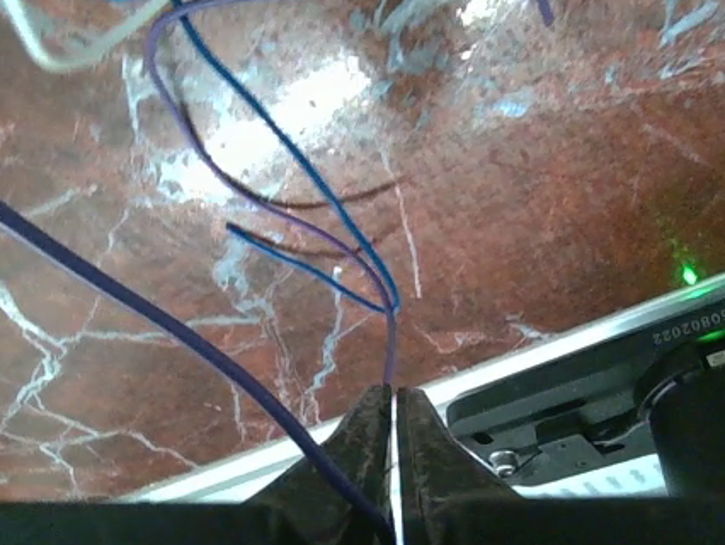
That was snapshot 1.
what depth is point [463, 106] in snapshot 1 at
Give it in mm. About 157mm.
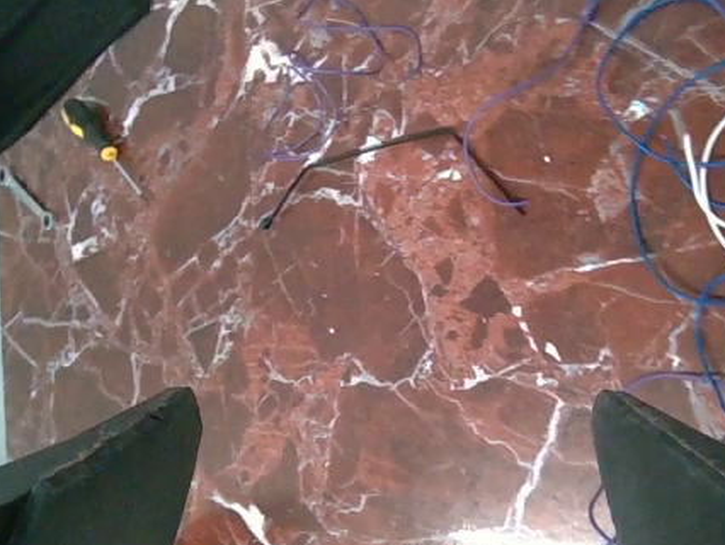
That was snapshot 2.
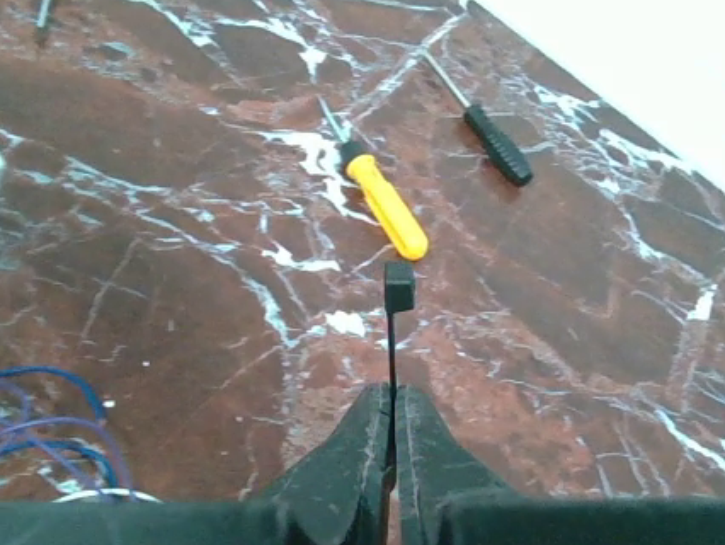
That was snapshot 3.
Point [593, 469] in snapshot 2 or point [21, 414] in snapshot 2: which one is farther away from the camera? Probably point [21, 414] in snapshot 2.
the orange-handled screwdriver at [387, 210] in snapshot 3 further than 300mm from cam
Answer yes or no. yes
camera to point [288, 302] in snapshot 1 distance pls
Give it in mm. Somewhere near 212mm.
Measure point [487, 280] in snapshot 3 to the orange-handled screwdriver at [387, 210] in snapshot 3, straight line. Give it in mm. Estimated: 74mm.
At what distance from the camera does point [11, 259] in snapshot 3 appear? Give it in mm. Its depth is about 316mm.
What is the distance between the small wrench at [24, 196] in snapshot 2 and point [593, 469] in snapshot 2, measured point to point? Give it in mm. Just about 666mm.
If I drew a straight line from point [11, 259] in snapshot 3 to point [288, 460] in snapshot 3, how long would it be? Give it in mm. About 158mm apart.
